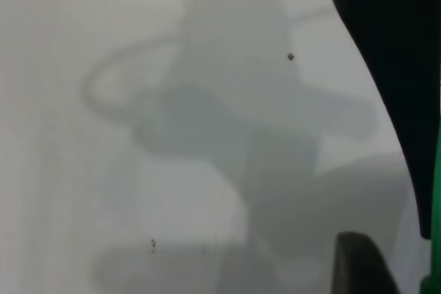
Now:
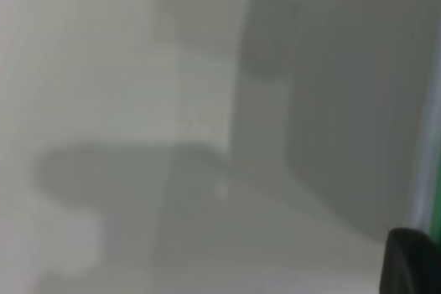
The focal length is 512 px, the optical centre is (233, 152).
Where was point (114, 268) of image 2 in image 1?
out of view
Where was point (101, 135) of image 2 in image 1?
out of view
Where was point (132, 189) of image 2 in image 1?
out of view
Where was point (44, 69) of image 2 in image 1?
out of view
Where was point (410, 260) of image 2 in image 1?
on the gripper
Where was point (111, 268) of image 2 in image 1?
out of view
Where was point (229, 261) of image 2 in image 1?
out of view
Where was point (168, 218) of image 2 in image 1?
out of view
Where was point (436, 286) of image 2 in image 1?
on the gripper
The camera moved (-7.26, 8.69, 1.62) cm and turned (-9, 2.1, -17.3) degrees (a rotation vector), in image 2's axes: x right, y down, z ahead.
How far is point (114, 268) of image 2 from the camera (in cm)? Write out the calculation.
In image 1: out of view, so can't triangulate
Depth ≈ 26.9 cm
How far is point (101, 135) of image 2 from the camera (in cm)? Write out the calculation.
In image 1: out of view, so can't triangulate
Depth ≈ 26.6 cm
